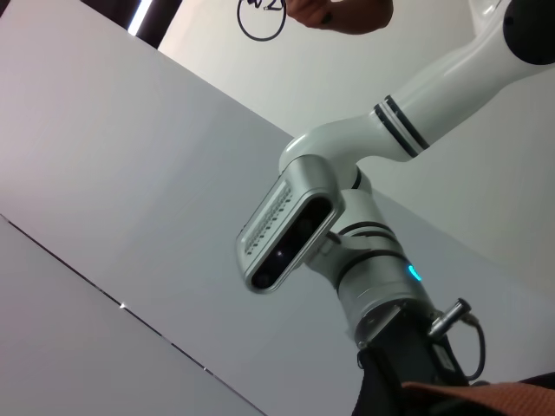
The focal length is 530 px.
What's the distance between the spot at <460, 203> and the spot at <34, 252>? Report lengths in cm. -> Somewhere around 75.3 centimeters.
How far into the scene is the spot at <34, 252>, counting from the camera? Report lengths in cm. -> Roughly 77.6 centimeters from the viewpoint.
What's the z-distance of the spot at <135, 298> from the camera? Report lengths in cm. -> 78.7 centimeters, roughly.
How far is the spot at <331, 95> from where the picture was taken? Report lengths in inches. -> 51.1 inches or so.
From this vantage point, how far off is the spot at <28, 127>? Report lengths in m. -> It's about 0.825 meters away.
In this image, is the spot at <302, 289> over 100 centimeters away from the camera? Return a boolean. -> false
